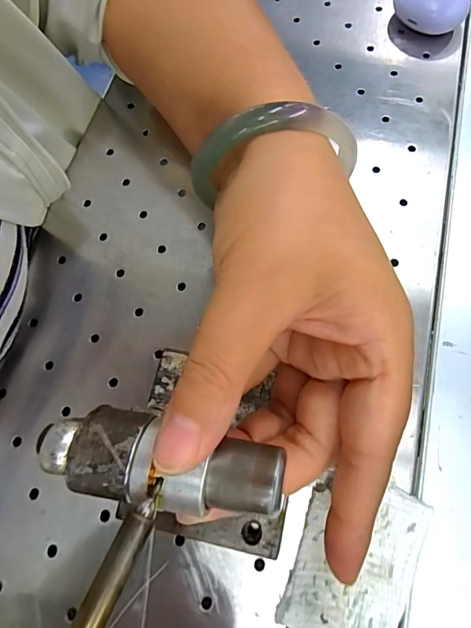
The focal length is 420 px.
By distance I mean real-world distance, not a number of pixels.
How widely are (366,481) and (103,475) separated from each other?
0.267 feet

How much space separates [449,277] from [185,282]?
155mm

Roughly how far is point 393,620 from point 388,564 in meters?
0.02

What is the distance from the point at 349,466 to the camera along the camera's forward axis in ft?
0.49

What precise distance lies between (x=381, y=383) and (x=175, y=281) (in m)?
0.15

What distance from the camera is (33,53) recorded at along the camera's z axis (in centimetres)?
20.6

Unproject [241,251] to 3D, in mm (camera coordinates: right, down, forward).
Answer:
(3, -22, 131)

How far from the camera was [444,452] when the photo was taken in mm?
212

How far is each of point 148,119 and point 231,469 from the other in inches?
10.72

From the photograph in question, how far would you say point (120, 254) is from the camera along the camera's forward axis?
0.891ft

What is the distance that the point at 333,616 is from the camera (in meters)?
0.21

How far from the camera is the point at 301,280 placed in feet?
0.44

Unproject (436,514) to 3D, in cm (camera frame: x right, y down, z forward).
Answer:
(9.7, 8.9, 20.7)

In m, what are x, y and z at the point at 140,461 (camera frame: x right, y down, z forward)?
(-0.026, 0.041, 0.145)

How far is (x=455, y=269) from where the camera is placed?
0.23 m

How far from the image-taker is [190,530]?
0.22 meters

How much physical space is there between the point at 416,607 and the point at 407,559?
0.02 meters

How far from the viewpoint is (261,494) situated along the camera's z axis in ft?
0.45
